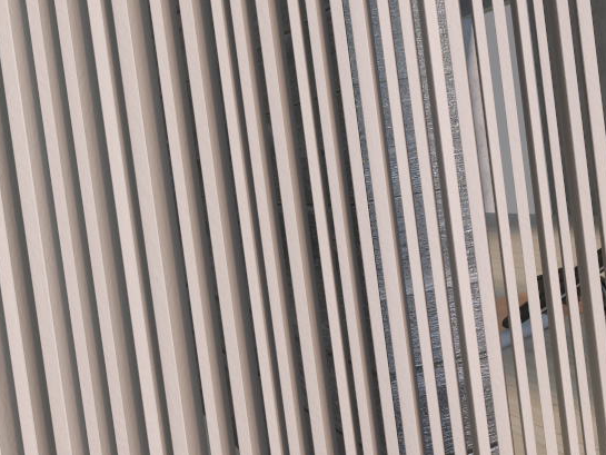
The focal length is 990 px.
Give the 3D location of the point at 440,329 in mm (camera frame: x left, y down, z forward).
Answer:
(-158, 117, 1128)

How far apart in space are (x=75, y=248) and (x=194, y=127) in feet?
6.24

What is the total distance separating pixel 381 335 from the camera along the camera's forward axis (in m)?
1.10

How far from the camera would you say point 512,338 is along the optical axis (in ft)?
3.86

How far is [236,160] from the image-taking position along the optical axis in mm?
1043

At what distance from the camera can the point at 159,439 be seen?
103cm

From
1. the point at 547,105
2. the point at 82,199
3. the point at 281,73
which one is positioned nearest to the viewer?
the point at 82,199

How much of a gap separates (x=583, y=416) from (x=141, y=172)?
605 millimetres

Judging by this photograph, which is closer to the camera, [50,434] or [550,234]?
[50,434]

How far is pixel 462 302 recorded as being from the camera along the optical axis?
113 centimetres

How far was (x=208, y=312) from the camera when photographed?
106 cm

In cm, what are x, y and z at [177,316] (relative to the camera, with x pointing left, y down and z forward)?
(13, 9, 105)

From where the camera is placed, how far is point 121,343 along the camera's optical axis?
3.39 feet

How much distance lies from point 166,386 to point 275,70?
351mm

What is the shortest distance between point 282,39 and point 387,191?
0.21 metres

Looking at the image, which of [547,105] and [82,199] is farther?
[547,105]

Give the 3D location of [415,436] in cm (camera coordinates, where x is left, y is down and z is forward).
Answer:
(-13, 24, 112)

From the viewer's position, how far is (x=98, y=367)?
1.03 metres

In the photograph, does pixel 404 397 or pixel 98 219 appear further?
pixel 404 397

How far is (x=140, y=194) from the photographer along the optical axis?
3.35 feet

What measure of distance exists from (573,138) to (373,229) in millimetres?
526

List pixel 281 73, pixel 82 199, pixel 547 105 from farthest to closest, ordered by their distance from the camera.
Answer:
pixel 547 105 → pixel 281 73 → pixel 82 199

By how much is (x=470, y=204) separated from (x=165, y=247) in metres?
0.36
